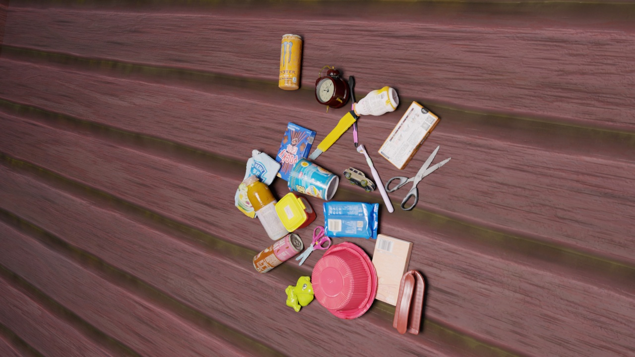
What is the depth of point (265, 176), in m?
1.300
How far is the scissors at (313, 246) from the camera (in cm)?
124.1
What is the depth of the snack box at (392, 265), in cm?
111.3
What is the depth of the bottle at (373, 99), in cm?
113.3
